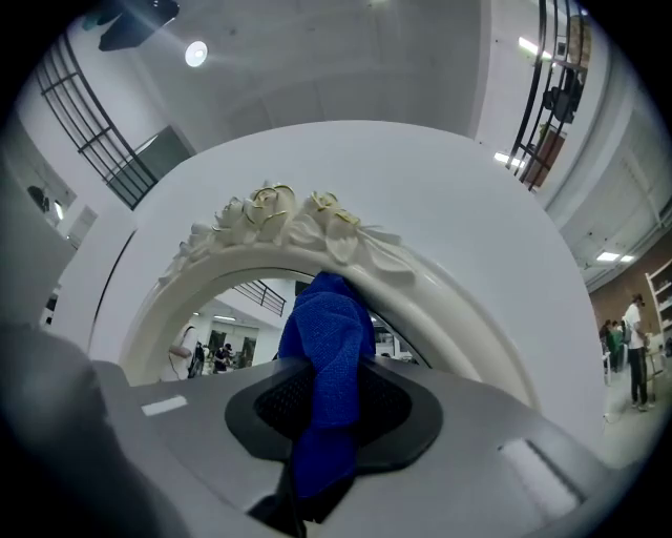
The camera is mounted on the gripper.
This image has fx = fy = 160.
(1) Please compute the straight-line distance between the blue cloth located at (331, 348) and the spot at (365, 293).
1. 1.1 cm 2. 2.3 cm 3. 4.6 cm
Solution: 3.
(2) Who's farther from the camera here, the blue cloth located at (331, 348) or the spot at (285, 270)?
1. the spot at (285, 270) 2. the blue cloth located at (331, 348)
Solution: 1.
(3) How far would I have to move to get from the spot at (375, 384) to the spot at (332, 324) in a straight line?
1. 4.3 cm 2. 2.5 cm 3. 7.6 cm
Solution: 1.
(4) Can you tell me which is farther away, the spot at (375, 384) or the spot at (365, 293)?
1. the spot at (375, 384) 2. the spot at (365, 293)
Solution: 2.
(5) For this image, determine the depth of the spot at (429, 352).
1. 9.5 cm 2. 4.8 cm
Solution: 1.
(6) Along the viewing direction, how far away is the spot at (402, 277)?
1. 3.4 cm 2. 9.6 cm 3. 16.0 cm 4. 5.7 cm
Solution: 2.
(7) What's the depth to the spot at (356, 331)?
1. 19.7 cm 2. 39.4 cm 3. 4.9 cm 4. 9.8 cm
Solution: 4.
(8) How far does the spot at (332, 324) lie from the point of view of this shot?
1. 5.8 cm 2. 9.8 cm
Solution: 2.
